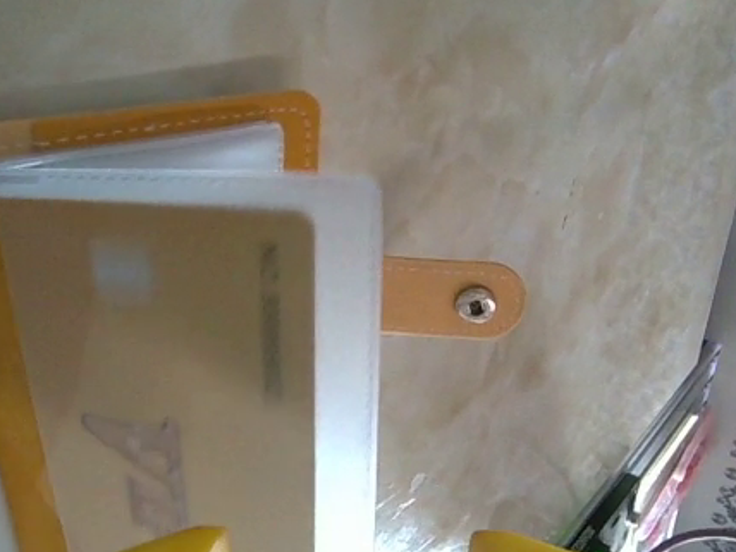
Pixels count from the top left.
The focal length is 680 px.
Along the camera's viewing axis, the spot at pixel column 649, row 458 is 53.4 cm out.
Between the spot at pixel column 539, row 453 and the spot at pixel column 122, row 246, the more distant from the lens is the spot at pixel column 539, row 453.
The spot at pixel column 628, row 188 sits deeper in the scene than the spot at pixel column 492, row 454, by 4.3 cm.
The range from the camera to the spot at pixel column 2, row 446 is 10.5 cm.
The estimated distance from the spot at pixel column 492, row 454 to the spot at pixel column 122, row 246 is 22.8 cm.
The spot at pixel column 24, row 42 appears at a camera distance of 10.2 cm.
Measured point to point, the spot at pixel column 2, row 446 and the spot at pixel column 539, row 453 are 27.7 cm apart.
